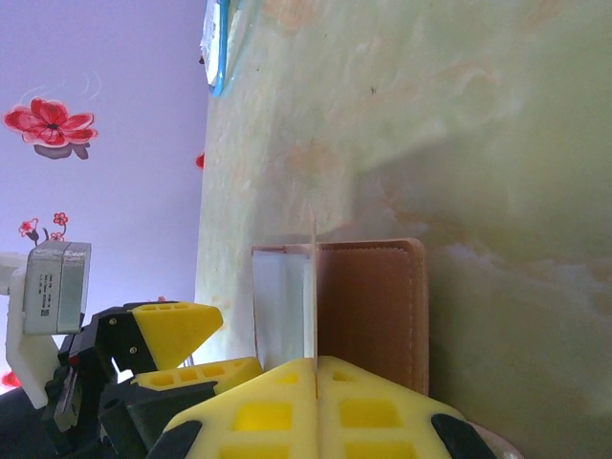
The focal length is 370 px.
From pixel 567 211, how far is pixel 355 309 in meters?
0.060

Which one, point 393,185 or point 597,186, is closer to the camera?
point 597,186

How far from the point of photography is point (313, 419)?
0.208 ft

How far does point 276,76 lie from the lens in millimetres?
239

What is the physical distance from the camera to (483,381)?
0.081 meters

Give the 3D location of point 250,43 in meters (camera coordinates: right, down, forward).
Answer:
(-0.050, -0.160, 0.316)

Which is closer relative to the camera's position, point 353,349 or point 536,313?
point 536,313

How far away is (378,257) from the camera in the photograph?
9.8 cm

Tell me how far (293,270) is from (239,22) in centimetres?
31.8

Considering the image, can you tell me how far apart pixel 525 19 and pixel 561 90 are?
1.9 centimetres

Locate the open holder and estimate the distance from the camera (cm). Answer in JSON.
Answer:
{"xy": [373, 296], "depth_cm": 10.0}

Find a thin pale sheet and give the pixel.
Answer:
(314, 287)

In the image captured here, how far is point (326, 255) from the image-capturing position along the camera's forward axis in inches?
4.94

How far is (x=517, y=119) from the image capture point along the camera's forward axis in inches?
3.01

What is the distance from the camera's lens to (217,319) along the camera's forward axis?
0.267 metres

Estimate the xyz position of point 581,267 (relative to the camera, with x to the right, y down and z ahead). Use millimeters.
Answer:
(47, 6, 64)

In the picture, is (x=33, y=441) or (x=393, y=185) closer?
(x=393, y=185)

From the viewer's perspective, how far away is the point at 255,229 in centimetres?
26.5

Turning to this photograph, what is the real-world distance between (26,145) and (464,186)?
660mm
